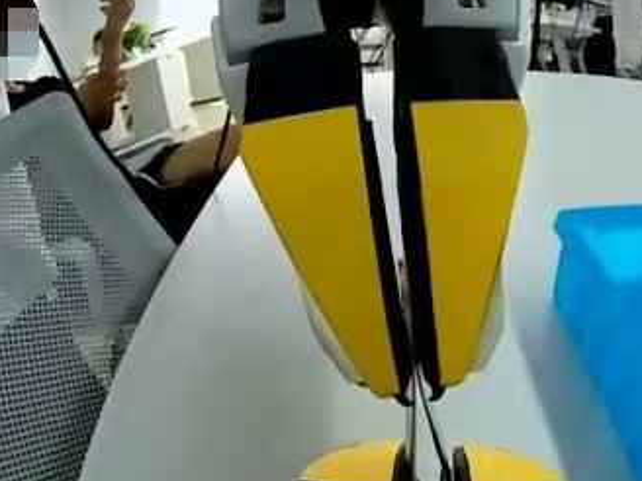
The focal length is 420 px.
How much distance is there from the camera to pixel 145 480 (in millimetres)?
155

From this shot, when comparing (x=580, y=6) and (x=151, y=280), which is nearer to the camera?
(x=151, y=280)

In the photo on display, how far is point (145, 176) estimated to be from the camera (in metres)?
0.841

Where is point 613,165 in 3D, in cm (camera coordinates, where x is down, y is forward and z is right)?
(-7.8, 32.1, 27.6)

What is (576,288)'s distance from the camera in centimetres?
16.5

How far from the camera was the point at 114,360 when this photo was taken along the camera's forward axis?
0.245 metres

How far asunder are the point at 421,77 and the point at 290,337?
17.1 centimetres

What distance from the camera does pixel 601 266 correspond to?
0.138 m

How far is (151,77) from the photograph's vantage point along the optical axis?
294.6 cm

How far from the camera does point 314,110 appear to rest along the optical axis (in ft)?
0.223

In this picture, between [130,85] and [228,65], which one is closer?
[228,65]

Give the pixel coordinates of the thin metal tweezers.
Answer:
(427, 437)

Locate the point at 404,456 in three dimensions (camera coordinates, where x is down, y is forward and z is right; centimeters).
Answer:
(5.8, 9.8, 1.9)

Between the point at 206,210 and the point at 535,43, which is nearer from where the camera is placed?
the point at 206,210

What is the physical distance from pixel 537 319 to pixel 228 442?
16.6 cm

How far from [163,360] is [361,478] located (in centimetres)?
16.6

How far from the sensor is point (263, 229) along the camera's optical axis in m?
0.313

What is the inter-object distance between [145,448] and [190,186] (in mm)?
733
